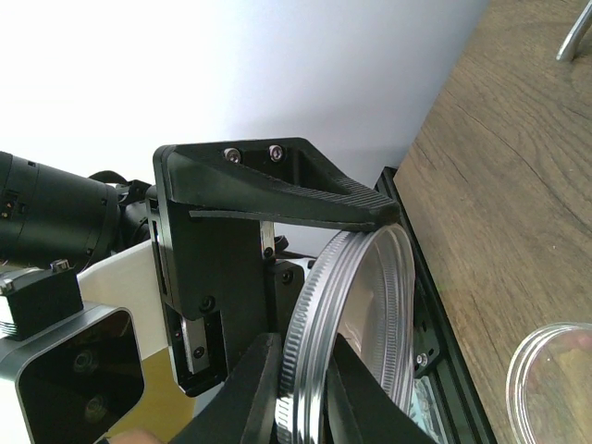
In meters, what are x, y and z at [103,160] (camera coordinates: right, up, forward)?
(-0.372, 0.120, 0.698)

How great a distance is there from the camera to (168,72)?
1.967 ft

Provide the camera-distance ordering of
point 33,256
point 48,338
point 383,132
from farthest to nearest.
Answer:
point 383,132 → point 33,256 → point 48,338

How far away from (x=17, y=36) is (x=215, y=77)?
1.002 ft

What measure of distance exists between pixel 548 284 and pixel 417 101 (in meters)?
0.425

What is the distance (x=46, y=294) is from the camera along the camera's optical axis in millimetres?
116

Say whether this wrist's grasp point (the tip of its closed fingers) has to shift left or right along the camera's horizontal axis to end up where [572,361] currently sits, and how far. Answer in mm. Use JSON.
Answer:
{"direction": "right", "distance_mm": 212}

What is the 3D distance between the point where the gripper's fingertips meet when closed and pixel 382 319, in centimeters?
5.8

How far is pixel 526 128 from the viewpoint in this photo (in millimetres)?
372

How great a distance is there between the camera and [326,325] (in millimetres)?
78

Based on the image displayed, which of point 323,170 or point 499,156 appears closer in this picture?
point 323,170

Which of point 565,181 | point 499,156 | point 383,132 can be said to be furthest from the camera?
point 383,132

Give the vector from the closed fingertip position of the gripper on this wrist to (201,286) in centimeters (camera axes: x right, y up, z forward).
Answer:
(-4.0, 0.8, 5.4)

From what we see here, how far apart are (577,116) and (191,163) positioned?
1.159 ft

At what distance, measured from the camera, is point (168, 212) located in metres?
0.135

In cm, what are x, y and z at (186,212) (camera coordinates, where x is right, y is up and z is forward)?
(-4.2, 0.4, 14.0)

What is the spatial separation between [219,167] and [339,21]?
53.7 cm

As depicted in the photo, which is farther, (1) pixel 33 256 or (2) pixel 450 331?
(2) pixel 450 331

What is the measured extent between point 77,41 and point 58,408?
2.059ft

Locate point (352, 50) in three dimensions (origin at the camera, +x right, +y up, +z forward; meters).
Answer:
(0.096, 0.281, 0.587)

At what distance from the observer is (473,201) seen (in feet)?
1.416

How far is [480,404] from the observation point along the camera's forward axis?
352 millimetres

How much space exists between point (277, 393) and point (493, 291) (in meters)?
0.362

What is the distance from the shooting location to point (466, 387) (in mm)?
374

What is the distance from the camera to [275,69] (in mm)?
604

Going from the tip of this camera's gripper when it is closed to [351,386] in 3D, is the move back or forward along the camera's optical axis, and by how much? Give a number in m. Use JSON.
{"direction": "back", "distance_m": 0.032}

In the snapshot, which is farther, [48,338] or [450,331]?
[450,331]
